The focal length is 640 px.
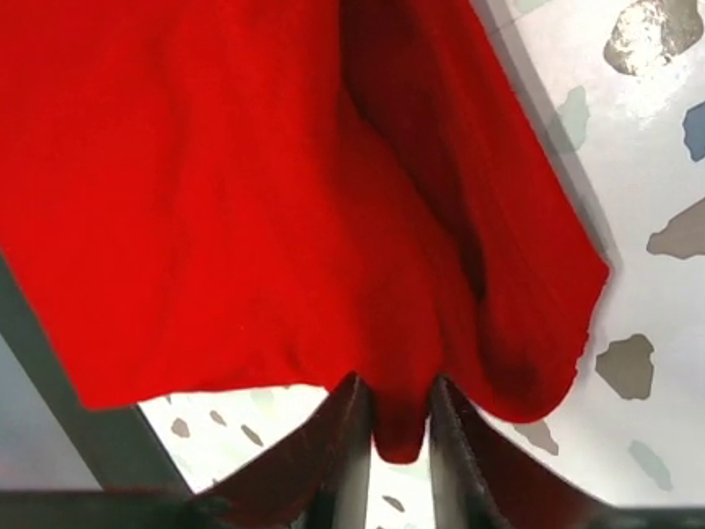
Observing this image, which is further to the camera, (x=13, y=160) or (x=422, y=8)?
(x=13, y=160)

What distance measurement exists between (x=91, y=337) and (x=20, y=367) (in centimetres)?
23.3

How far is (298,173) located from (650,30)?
2.89 inches

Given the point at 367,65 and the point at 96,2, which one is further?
the point at 96,2

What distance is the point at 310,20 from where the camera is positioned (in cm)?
12.8

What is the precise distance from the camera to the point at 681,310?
138mm

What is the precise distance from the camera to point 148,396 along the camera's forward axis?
238 millimetres

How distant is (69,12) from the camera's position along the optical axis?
0.593 ft

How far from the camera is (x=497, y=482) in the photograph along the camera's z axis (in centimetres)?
8.0

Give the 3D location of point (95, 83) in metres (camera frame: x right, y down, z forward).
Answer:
(-0.070, -0.049, 0.185)

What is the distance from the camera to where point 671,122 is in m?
0.12

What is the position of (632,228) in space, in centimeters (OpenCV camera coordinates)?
(6.2, -0.8, 13.7)

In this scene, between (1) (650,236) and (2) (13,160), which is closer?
(1) (650,236)

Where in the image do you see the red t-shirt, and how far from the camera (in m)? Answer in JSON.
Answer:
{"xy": [197, 153], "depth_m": 0.182}

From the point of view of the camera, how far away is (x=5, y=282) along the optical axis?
0.38 m

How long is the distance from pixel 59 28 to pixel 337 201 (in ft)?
0.34

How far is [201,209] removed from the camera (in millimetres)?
188

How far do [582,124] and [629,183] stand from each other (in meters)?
0.02
